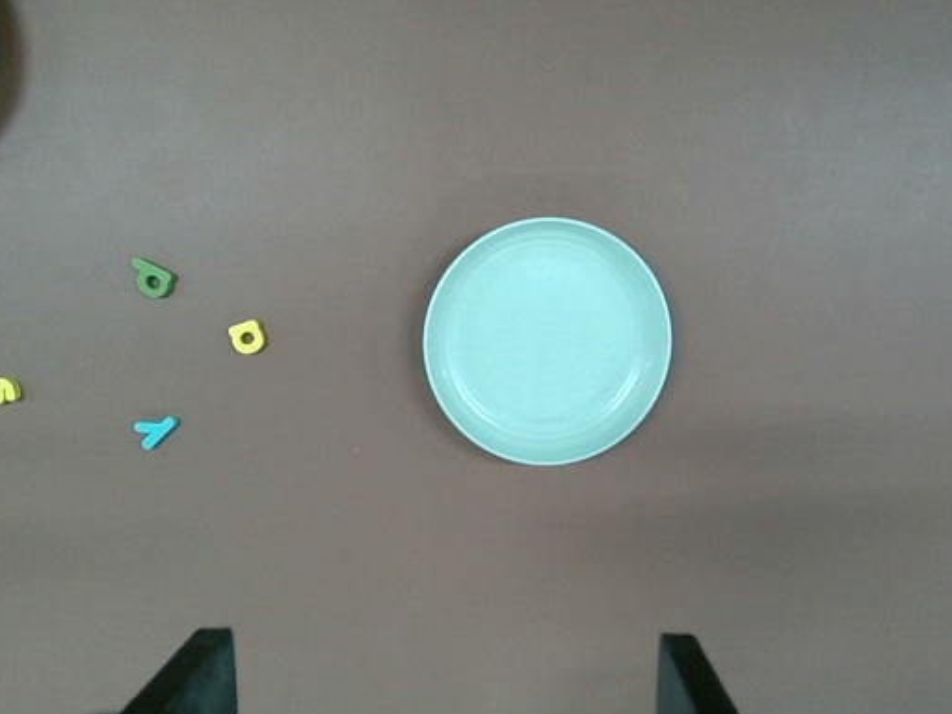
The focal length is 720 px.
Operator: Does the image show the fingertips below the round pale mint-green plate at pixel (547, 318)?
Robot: Yes.
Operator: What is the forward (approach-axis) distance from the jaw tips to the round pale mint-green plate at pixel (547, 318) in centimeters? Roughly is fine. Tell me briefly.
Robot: About 44 centimetres.
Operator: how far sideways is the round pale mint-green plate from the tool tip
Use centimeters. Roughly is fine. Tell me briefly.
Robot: 5 centimetres right, more or less.
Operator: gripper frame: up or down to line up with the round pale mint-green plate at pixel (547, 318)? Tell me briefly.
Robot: Move the gripper up.
